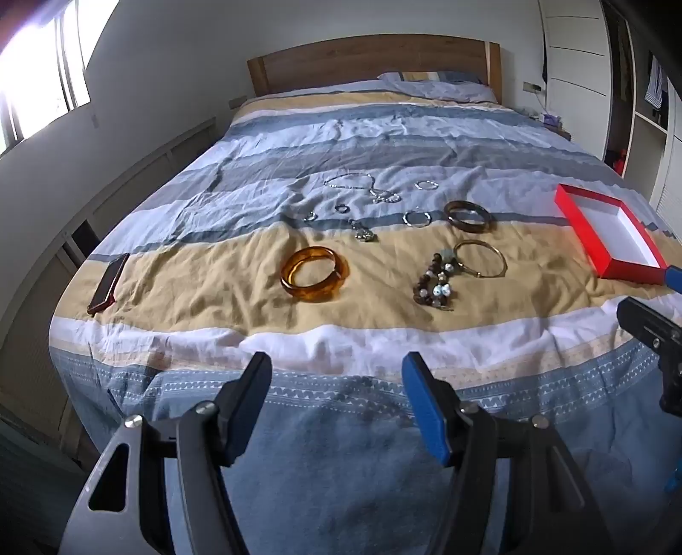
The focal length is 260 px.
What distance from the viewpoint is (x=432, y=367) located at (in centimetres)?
19.3

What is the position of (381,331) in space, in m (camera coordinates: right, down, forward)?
(0.040, 0.040, 0.234)

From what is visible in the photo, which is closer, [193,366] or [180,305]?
[193,366]

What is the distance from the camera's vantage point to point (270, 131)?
94.9 centimetres

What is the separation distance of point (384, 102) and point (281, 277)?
1292 millimetres

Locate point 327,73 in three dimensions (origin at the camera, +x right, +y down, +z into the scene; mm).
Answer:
(-73, -1486, 1374)

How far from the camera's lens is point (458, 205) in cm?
35.5

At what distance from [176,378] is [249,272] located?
0.165 metres

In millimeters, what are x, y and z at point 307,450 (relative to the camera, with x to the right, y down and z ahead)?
(-19, 106, 147)

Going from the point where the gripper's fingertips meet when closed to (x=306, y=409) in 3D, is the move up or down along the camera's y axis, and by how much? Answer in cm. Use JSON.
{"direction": "down", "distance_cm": 5.2}

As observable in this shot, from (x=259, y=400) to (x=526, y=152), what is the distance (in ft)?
2.650

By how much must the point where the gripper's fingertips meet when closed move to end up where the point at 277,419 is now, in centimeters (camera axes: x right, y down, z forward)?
(-4.3, 6.0, 3.9)

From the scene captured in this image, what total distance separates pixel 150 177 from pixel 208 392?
1.624m

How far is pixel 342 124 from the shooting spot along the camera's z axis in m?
0.822

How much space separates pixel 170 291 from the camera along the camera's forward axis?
0.330m

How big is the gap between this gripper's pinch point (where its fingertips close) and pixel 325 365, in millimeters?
99

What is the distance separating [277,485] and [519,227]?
1.355 feet

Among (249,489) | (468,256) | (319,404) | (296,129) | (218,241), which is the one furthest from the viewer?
(296,129)

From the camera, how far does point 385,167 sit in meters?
0.479

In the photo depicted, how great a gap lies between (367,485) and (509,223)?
0.372 meters

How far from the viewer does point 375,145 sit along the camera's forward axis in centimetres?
58.7

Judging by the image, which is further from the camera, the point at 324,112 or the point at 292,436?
the point at 324,112

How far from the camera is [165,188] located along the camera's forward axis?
672mm

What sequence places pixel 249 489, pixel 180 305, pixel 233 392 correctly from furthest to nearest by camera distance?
pixel 180 305, pixel 249 489, pixel 233 392

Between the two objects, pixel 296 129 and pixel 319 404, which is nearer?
pixel 319 404

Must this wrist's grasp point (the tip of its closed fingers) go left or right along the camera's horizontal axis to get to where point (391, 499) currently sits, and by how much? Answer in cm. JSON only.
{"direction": "right", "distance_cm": 3.3}

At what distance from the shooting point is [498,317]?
224 millimetres
